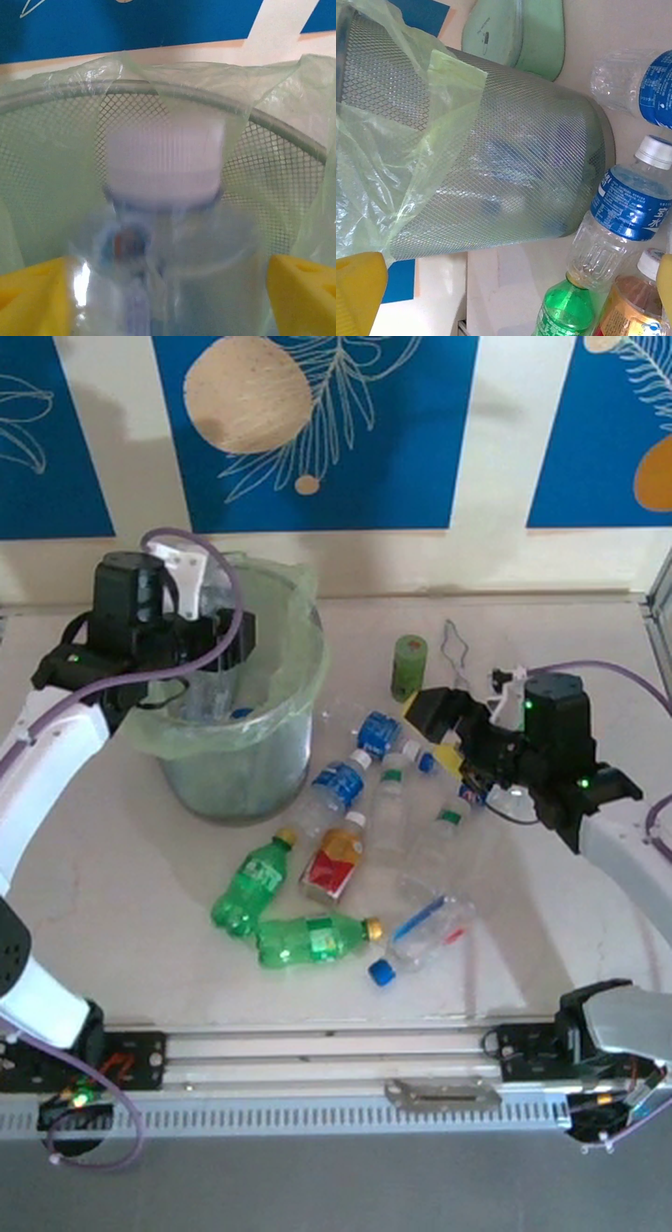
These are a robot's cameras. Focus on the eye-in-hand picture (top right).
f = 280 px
Along the gripper's pointing direction, how far is the fingertip plane from the blue-labelled bottle at x=625, y=210 (m)? Digits only.

0.128

What direction, left or right, puts the gripper in line with the blue-labelled bottle at x=625, y=210?

right

